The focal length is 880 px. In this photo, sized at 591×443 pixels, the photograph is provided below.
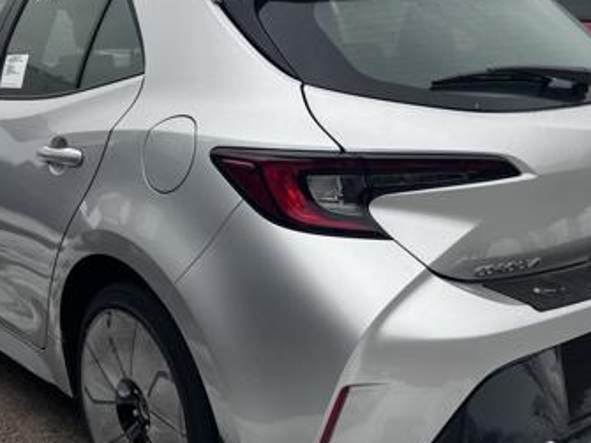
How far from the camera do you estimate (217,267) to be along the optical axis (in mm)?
1930

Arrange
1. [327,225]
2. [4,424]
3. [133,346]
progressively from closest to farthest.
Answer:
[327,225] → [133,346] → [4,424]

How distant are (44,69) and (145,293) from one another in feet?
3.16

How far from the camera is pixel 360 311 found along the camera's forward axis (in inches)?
69.9

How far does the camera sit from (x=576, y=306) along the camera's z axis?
2001 millimetres

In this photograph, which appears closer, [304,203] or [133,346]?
[304,203]

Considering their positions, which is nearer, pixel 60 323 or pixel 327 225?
pixel 327 225

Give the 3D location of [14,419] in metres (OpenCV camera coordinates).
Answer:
(-1.00, 0.71, 3.13)

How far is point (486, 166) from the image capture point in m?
1.92

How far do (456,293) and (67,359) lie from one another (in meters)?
1.31

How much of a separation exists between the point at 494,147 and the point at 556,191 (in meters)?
0.21

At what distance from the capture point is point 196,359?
6.61 ft

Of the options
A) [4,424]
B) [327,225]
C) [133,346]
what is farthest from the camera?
[4,424]

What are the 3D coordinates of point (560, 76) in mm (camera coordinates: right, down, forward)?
(689, -377, 2285)

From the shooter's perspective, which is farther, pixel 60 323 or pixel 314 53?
pixel 60 323

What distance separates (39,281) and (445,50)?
1.37m

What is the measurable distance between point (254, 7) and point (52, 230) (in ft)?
2.90

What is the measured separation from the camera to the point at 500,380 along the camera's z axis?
6.19ft

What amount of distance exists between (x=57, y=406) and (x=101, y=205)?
128 cm

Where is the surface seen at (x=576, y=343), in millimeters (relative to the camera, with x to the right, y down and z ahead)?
(643, 279, 2016)

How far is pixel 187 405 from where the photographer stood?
2091 mm

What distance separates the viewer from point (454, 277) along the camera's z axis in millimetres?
1890

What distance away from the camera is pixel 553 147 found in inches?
79.6
